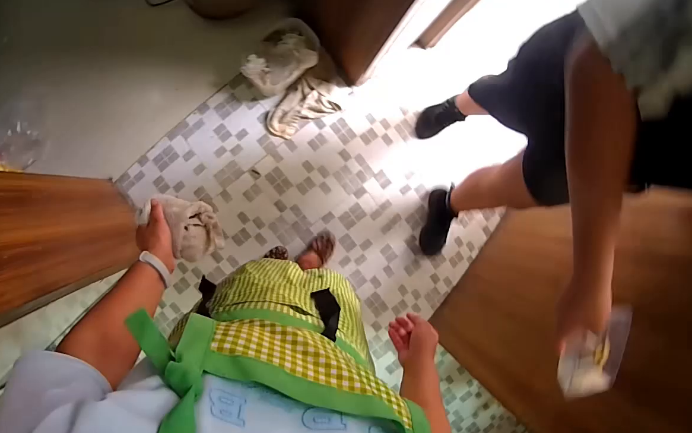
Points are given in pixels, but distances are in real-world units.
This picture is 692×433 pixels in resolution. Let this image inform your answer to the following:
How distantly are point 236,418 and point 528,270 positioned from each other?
1.086 metres

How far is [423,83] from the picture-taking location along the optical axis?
1.384m

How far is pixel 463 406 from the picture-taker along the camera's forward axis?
1.534 metres

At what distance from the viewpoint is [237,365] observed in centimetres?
23.4

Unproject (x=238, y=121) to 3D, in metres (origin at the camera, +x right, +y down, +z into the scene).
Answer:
(-0.388, -0.348, 1.265)

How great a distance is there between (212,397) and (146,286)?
0.283 metres

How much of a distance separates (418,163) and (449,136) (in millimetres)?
163

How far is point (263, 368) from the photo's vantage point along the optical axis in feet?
0.786

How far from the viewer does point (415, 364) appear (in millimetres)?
560

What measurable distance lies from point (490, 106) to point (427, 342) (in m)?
0.560

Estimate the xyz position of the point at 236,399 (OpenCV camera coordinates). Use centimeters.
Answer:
(-6.9, 12.3, 21.4)

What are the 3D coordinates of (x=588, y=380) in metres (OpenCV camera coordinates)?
(0.360, 0.230, 0.403)

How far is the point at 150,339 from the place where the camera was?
23.8cm

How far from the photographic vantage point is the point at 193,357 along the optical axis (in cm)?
22.0

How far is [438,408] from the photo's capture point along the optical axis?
0.467 meters

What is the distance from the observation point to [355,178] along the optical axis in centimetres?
136.8
